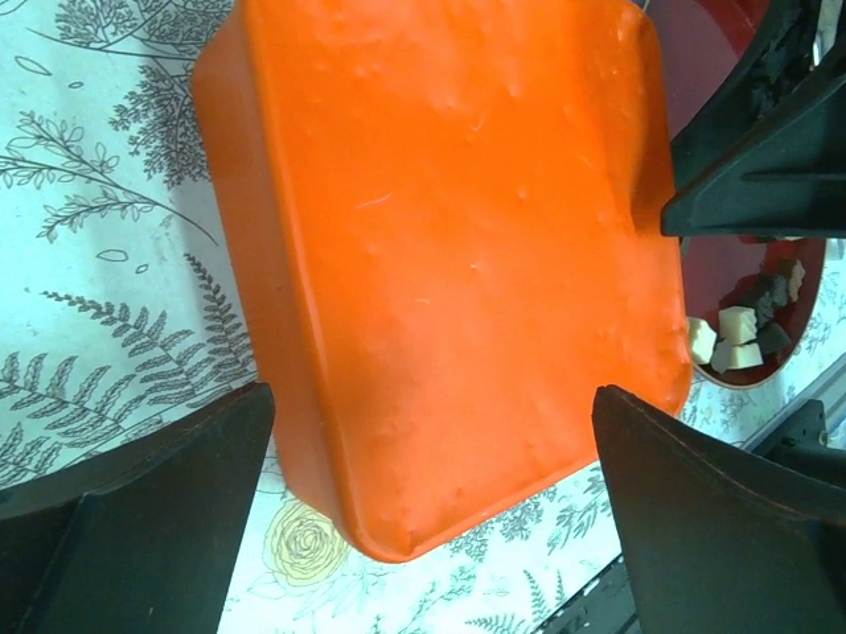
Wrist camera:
Query: Does dragging the red plate at (x=705, y=27) leftward take it away from the middle of the image?
Result: No.
Query: If I poke the red plate at (x=705, y=27) on its left side, will it slide toward the centre of the photo?
Result: No.
